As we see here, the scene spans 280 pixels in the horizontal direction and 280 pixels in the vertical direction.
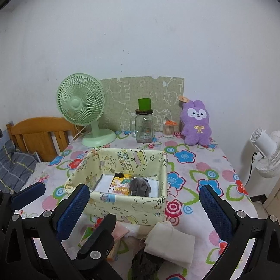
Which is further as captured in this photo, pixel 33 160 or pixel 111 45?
pixel 33 160

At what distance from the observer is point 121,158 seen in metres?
0.342

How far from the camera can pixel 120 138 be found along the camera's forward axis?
63.9cm

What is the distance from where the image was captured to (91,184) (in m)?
0.311

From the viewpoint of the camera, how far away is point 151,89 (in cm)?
61.4

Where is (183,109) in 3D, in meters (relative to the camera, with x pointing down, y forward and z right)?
(-0.143, 0.585, 0.198)

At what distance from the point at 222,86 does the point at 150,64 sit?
1.246ft

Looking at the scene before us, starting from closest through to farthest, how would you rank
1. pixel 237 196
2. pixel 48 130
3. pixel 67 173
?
pixel 237 196, pixel 67 173, pixel 48 130

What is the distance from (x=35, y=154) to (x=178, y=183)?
1.082 m

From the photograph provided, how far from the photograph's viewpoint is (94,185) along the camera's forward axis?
0.331 m

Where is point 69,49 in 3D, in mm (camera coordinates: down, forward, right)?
(-518, 543, -401)

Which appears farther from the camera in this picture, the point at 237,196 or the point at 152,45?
the point at 152,45

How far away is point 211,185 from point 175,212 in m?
0.147

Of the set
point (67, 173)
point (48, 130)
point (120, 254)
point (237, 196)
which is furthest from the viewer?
point (48, 130)

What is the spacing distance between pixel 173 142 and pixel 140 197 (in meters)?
0.414

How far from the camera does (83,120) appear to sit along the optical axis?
49.0cm

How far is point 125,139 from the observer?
2.051 feet

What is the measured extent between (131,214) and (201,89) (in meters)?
0.615

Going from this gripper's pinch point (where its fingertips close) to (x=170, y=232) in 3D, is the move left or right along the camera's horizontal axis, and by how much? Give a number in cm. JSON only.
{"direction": "right", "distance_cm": 4.7}

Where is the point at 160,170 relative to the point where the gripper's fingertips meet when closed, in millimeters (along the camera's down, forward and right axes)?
(29, 176, 44)

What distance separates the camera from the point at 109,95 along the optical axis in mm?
651

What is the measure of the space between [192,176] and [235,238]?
353 mm

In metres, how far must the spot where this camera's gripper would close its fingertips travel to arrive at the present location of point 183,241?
0.155

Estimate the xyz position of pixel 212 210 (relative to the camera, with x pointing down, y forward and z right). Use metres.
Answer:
(0.051, 0.077, 0.053)

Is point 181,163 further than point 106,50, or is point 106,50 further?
point 106,50

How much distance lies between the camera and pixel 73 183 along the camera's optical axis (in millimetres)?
243

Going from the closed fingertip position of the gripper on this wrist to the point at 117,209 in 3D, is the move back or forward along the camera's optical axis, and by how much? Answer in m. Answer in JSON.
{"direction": "forward", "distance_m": 0.090}
